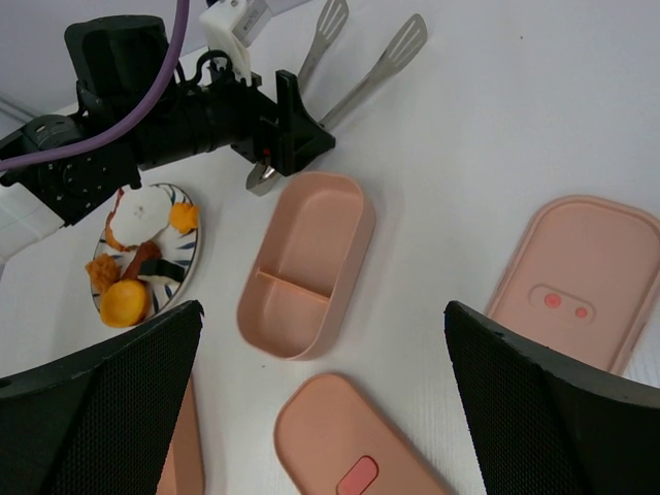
**Which sits nearest the claw tips: the salmon-pink red-spotted plastic lid near [578, 284] or the food near [125, 299]?**
The salmon-pink red-spotted plastic lid.

